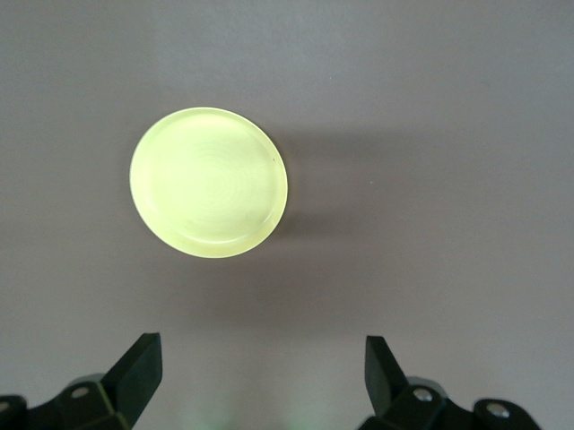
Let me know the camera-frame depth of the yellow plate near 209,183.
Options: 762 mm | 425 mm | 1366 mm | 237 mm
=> 425 mm
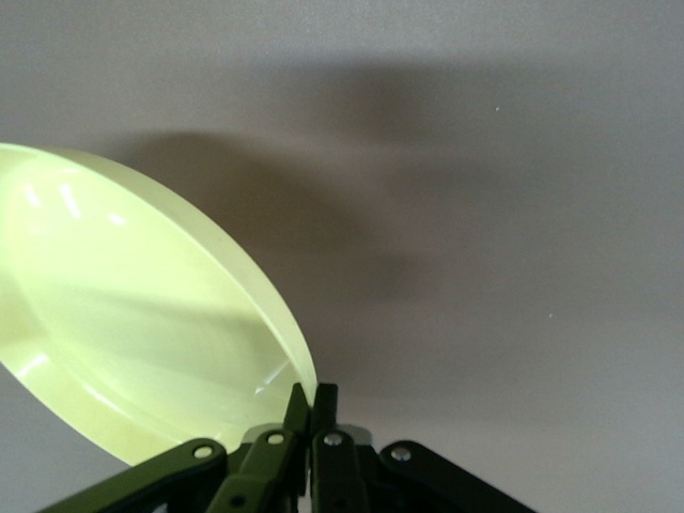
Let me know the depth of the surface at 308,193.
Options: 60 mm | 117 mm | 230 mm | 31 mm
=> 230 mm
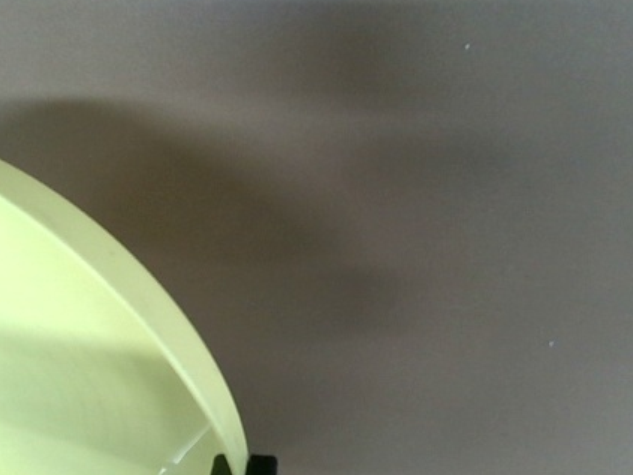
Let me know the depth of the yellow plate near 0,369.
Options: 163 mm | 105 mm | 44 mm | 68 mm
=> 163 mm
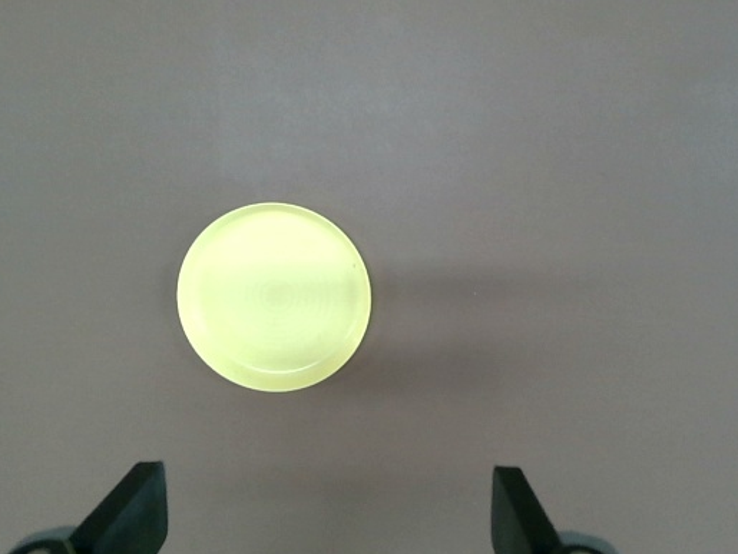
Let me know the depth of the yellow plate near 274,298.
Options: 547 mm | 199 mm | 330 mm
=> 547 mm
